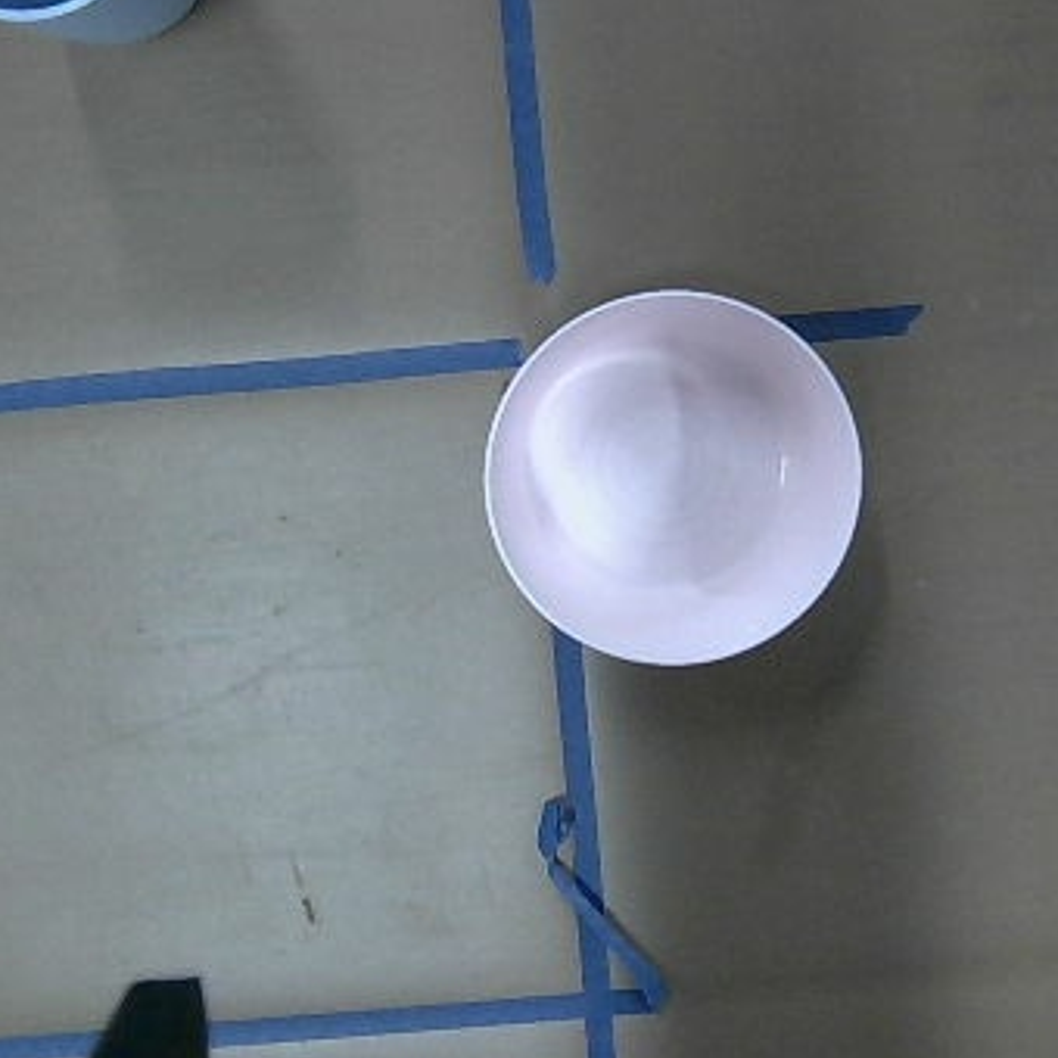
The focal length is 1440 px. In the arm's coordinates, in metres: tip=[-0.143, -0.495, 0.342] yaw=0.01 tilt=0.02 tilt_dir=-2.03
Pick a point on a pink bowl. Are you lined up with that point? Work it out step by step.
Pink bowl: at (670, 480)
Where the gripper would land: (589, 515)
Gap right in the picture ≈ 0.028 m
Gap up in the picture ≈ 0.012 m
Picture right, in the arm's axes = (cos(yaw), sin(yaw)) = (cos(0.01), sin(0.01)) = (1.000, 0.010)
Picture up, in the arm's axes = (-sin(yaw), cos(yaw)) = (-0.010, 1.000)
Move = gap right * picture right + gap up * picture up = 0.028 * (1.000, 0.010) + 0.012 * (-0.010, 1.000) = (0.028, 0.012) m
New position = tip + move = (-0.143, -0.495) + (0.028, 0.012) = (-0.115, -0.483) m
Distance to move = sqrt(0.028^2 + 0.012^2) = 0.030 m
Lined up (within 0.02 m)? 0.030 >= 0.02, so no
